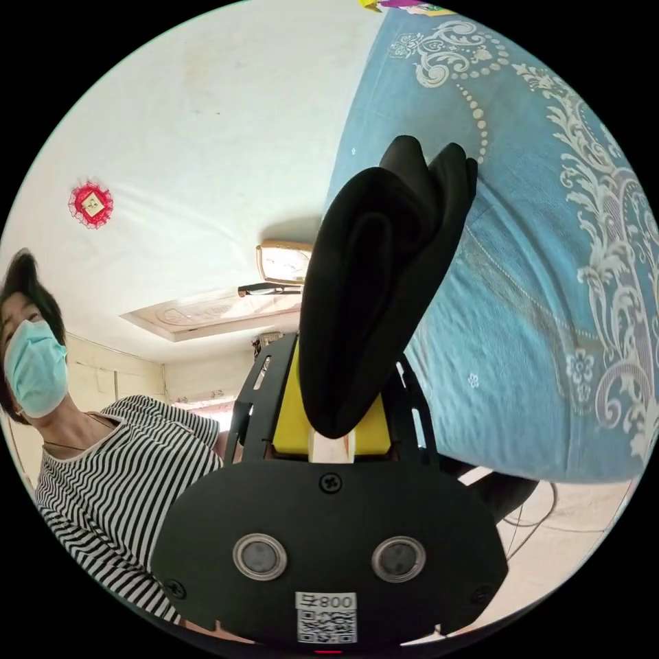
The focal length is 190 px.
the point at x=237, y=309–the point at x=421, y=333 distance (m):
1.775
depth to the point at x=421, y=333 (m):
0.345
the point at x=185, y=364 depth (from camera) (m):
2.700
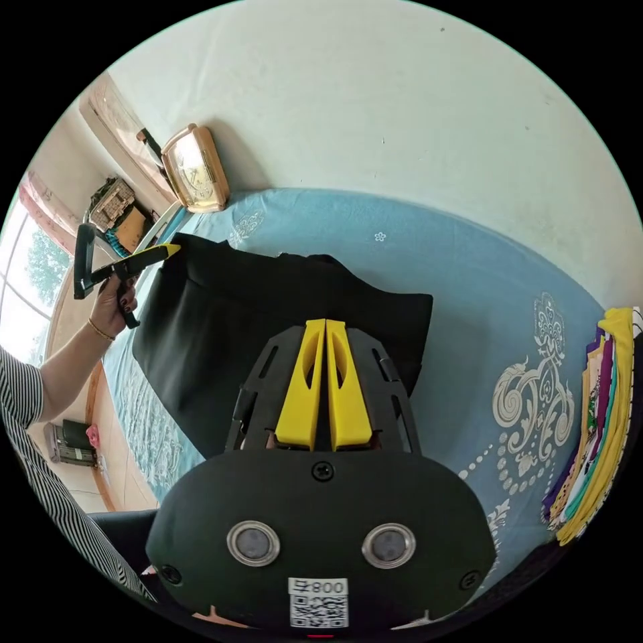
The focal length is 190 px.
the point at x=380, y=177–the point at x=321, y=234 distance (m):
0.189
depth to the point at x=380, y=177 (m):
0.317
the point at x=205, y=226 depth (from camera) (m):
0.512
